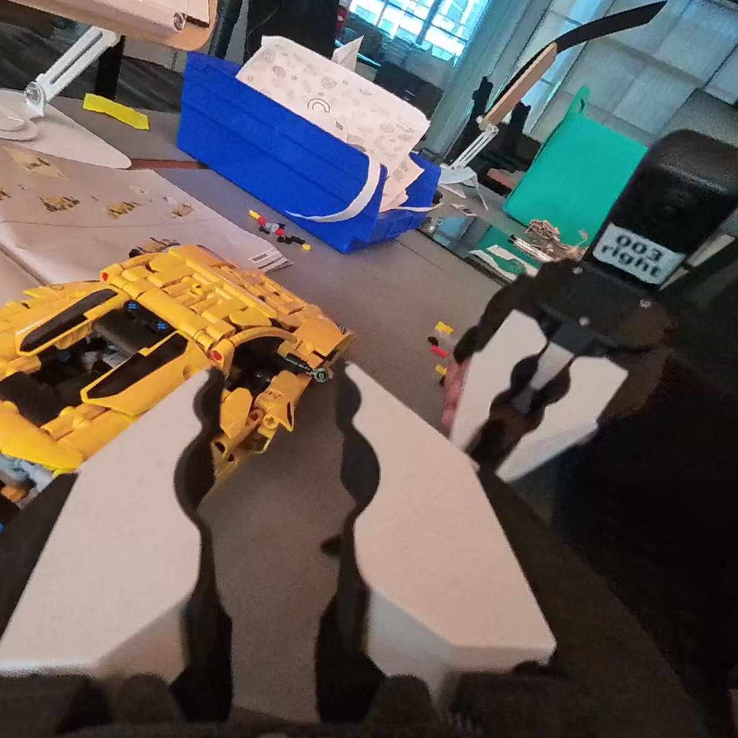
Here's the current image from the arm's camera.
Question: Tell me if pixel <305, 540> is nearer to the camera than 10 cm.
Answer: no

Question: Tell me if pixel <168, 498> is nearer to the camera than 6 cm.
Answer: no

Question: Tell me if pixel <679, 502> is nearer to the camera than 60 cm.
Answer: yes

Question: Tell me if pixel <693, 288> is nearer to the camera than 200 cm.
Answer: yes

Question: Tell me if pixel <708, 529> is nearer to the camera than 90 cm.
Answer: yes

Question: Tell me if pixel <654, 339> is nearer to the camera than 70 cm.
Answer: yes

